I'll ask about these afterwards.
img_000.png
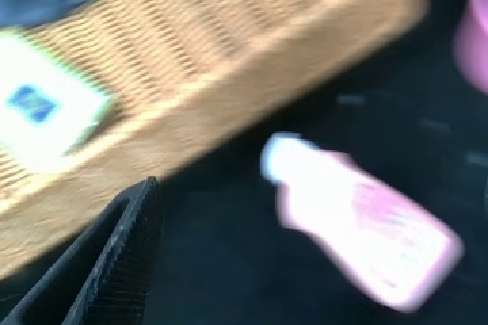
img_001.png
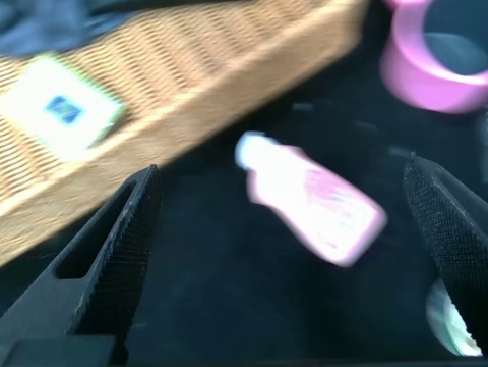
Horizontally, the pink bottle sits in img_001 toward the right.
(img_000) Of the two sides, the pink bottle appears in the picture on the right.
